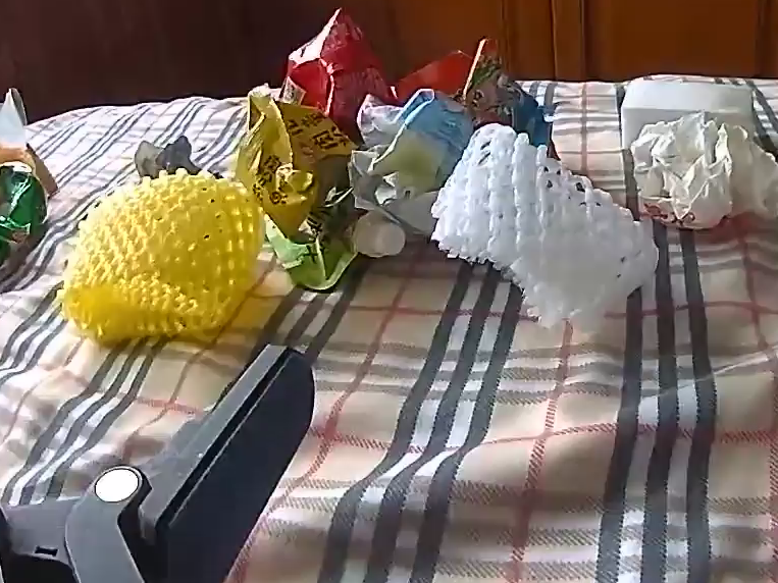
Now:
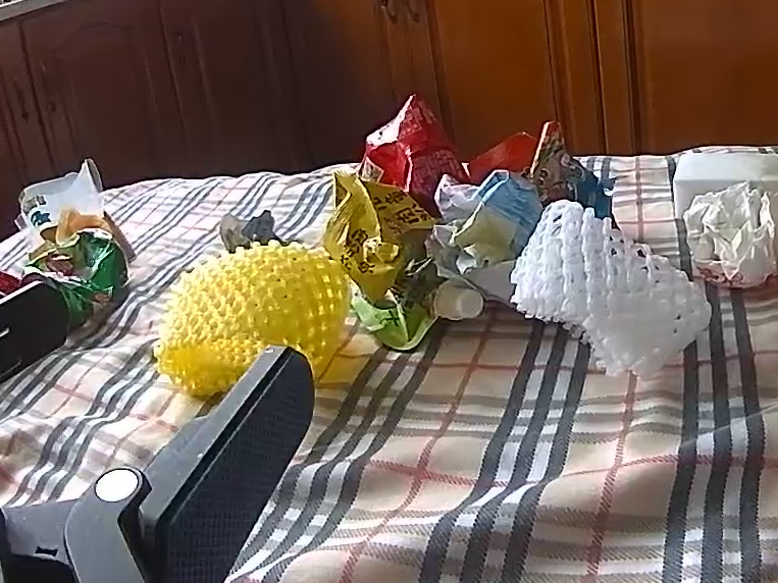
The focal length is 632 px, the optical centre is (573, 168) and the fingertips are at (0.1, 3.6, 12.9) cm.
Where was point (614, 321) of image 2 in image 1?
[548, 264]
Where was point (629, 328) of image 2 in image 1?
[566, 273]
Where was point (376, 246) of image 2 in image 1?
[289, 174]
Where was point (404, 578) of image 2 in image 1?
[305, 561]
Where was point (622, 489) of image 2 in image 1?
[552, 462]
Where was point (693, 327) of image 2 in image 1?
[639, 273]
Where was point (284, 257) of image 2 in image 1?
[191, 187]
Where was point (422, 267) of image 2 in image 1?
[342, 198]
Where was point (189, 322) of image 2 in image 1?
[91, 261]
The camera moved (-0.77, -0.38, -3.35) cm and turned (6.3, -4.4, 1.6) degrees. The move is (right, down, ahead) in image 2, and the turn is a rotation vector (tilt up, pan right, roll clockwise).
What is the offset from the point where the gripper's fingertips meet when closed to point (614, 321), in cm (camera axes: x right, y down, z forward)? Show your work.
In image 1: (548, 264)
Lens distortion: too large to triangulate
Depth ~ 25.1 cm
Right of the camera = (x - centre x) * depth / focal length = (614 - 573) * 25.1 / 632 = 1.6 cm
Down from the camera = (y - centre y) * depth / focal length = (321 - 168) * 25.1 / 632 = 6.1 cm
From the fingertips = (right, down, depth) - fingertips = (1.6, 6.1, 25.1) - (0.1, 3.6, 12.9) = (1.5, 2.5, 12.2) cm
Between the fingers? no
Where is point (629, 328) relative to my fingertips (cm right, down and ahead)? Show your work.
In image 1: (566, 273)
Lens distortion: too large to triangulate
Depth ~ 25.2 cm
Right of the camera = (x - centre x) * depth / focal length = (629 - 573) * 25.2 / 632 = 2.2 cm
Down from the camera = (y - centre y) * depth / focal length = (328 - 168) * 25.2 / 632 = 6.4 cm
From the fingertips = (right, down, depth) - fingertips = (2.2, 6.4, 25.2) - (0.1, 3.6, 12.9) = (2.1, 2.8, 12.3) cm
Between the fingers? no
